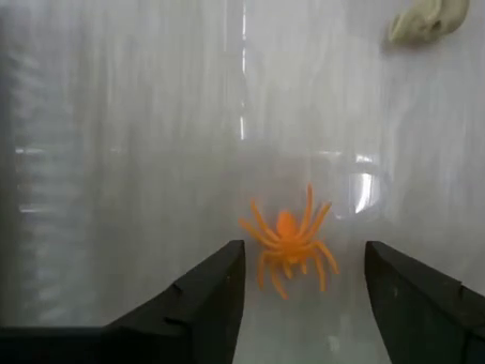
Operator: Suppose the right side of the image were blacked out. Would the tan trinket be hidden?
Robot: yes
Operator: If the tan trinket were shoved to the left across the picture, would it head toward the middle or the edge?
Robot: the middle
